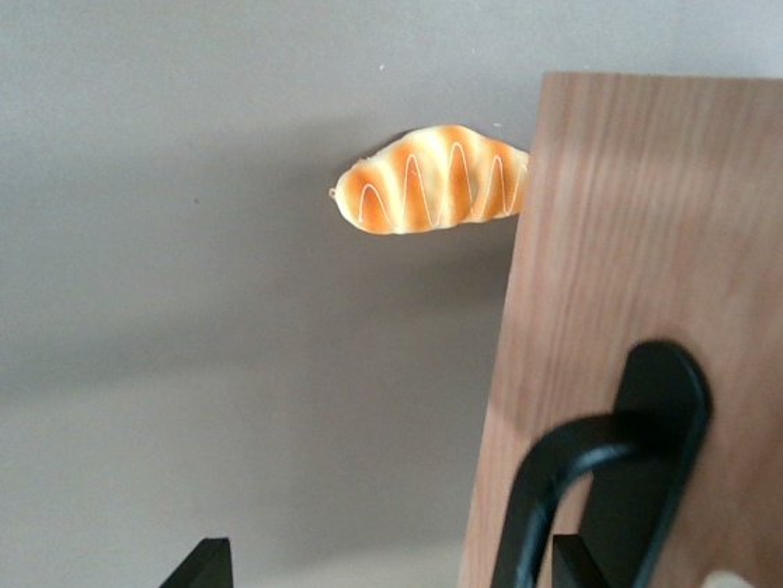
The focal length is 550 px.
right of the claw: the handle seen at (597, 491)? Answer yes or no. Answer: Yes.
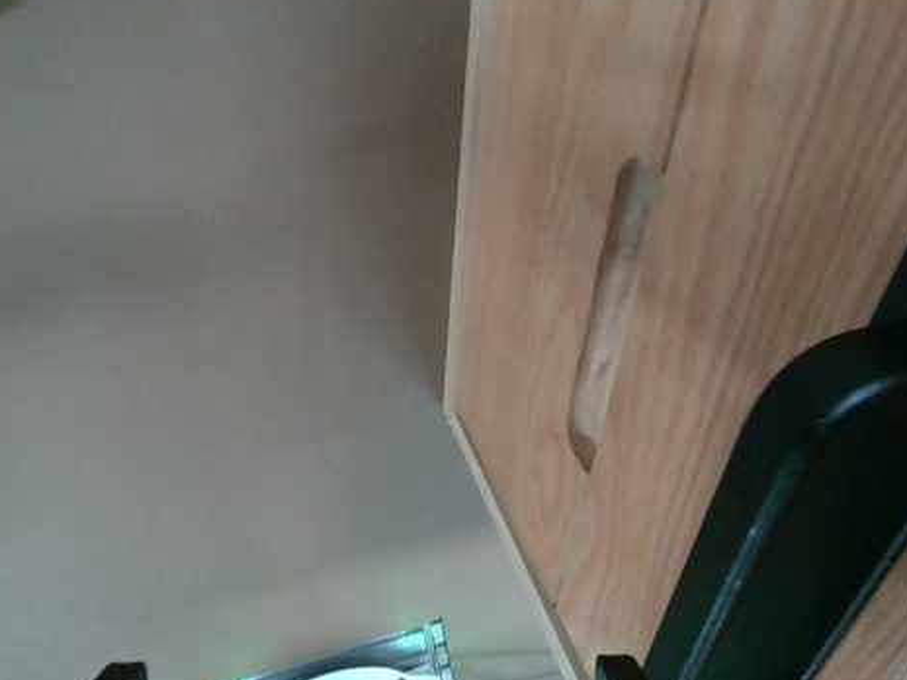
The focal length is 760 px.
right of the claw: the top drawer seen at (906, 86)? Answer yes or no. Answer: Yes.
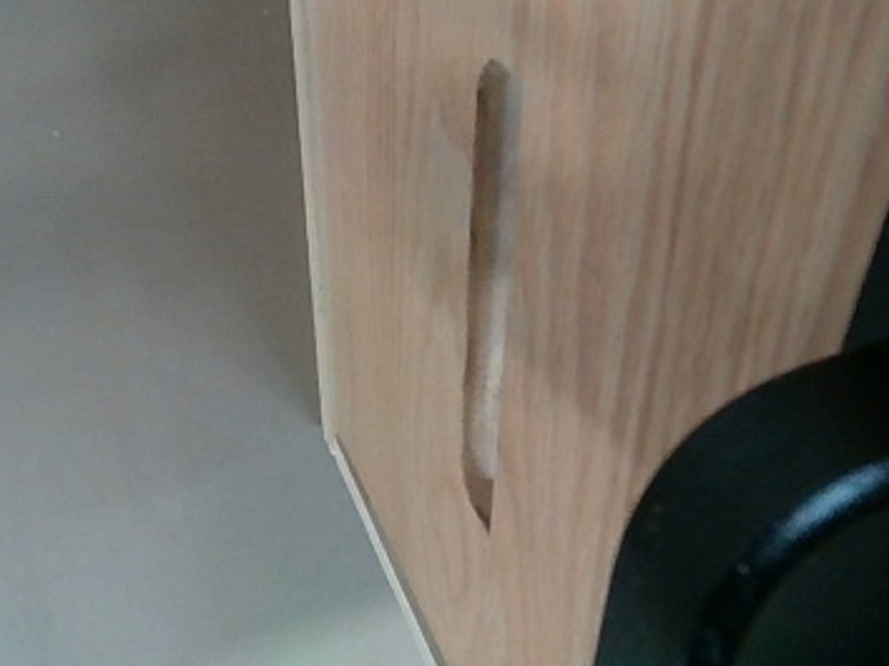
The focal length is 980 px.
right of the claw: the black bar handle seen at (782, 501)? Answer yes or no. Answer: Yes.
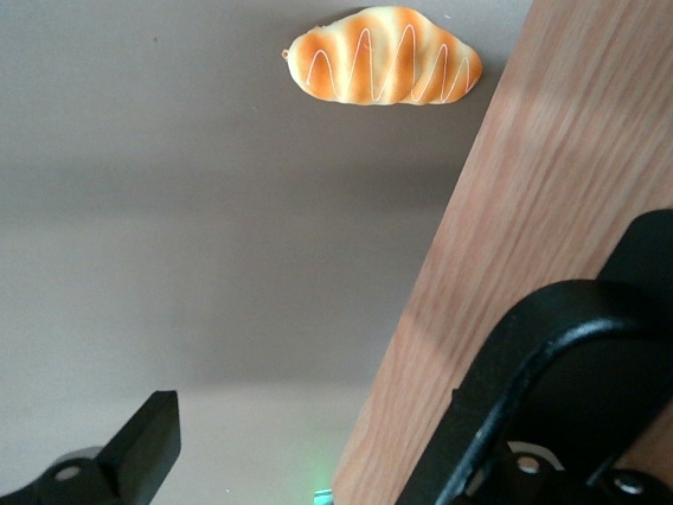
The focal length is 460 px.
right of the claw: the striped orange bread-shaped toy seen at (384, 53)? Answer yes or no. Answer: Yes.
